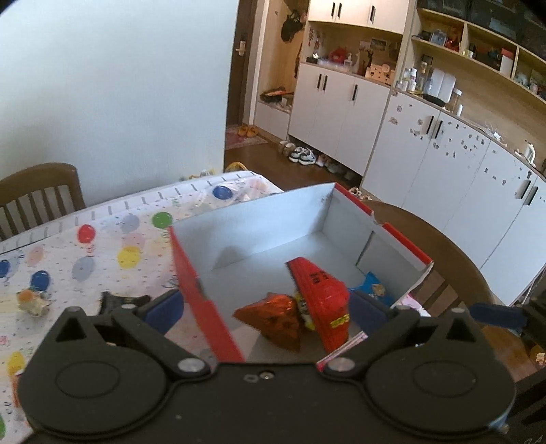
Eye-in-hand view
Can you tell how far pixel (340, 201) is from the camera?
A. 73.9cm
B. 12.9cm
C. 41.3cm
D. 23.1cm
C
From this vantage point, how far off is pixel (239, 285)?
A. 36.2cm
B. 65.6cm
A
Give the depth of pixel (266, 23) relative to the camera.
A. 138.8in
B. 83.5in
B
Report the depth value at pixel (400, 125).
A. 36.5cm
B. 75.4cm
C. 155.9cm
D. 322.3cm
C
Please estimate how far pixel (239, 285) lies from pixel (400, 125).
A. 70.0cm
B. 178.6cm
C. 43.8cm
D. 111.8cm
B
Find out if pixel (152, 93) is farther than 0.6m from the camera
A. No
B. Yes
B
